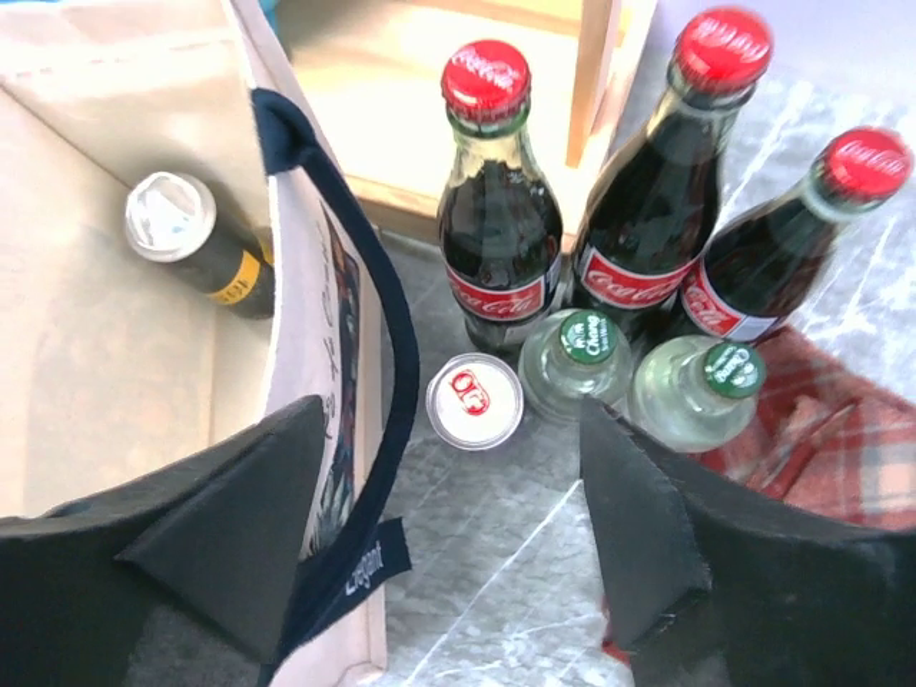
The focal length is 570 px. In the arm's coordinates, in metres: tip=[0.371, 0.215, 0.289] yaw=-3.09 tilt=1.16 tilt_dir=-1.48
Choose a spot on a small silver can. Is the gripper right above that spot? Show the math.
Small silver can: at (475, 401)
Where the gripper would land: (506, 468)
Offset right in the image ≈ -0.008 m
Offset up in the image ≈ 0.027 m
Image right, in the arm's axes = (cos(yaw), sin(yaw)) = (cos(-3.09), sin(-3.09)) = (-0.999, -0.052)
Image up, in the arm's axes = (-sin(yaw), cos(yaw)) = (0.052, -0.999)
Move = offset right × image right + offset up × image up = -0.008 × (-0.999, -0.052) + 0.027 × (0.052, -0.999) = (0.009, -0.027) m
Goal = tip + move = (0.371, 0.215) + (0.009, -0.027) = (0.380, 0.188) m
Distance to move = √(0.009² + (-0.027)²) = 0.028 m
Lined up (within 0.02 m)? 0.028 ≥ 0.02, so no
